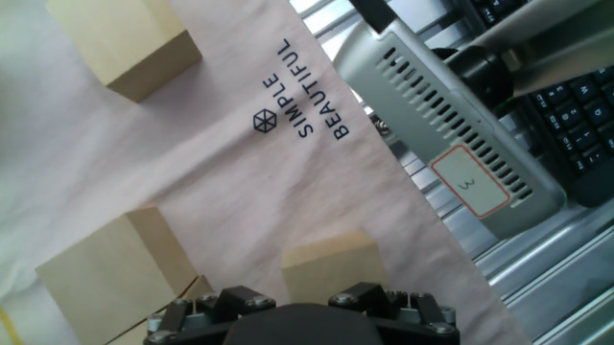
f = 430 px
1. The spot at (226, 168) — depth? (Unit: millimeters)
The depth is 313 mm.
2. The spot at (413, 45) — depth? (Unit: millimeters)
The depth is 130 mm.
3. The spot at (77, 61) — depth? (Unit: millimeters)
The depth is 308 mm.
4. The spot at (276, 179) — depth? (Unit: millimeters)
The depth is 315 mm.
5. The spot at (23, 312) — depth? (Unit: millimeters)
The depth is 301 mm.
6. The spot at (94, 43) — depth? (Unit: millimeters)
The depth is 252 mm.
